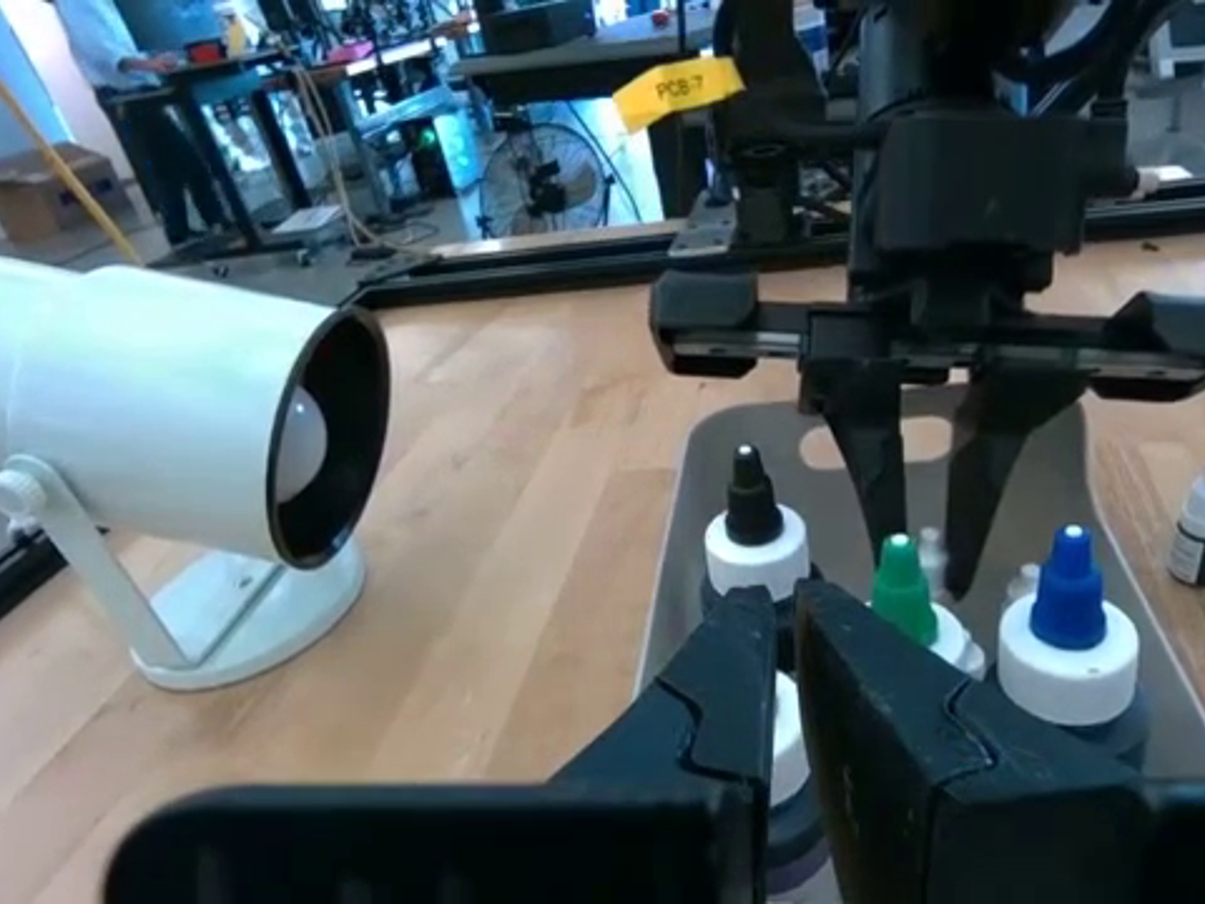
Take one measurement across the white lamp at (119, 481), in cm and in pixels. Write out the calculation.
True size ≈ 12.8 cm
Edge pixels: (101, 601), (152, 271)
Size in pixels = √((152 − 101)² + (601 − 271)²) = 334 px
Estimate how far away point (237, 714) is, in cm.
33.0
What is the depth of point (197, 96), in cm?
383.5
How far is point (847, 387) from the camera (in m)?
0.249
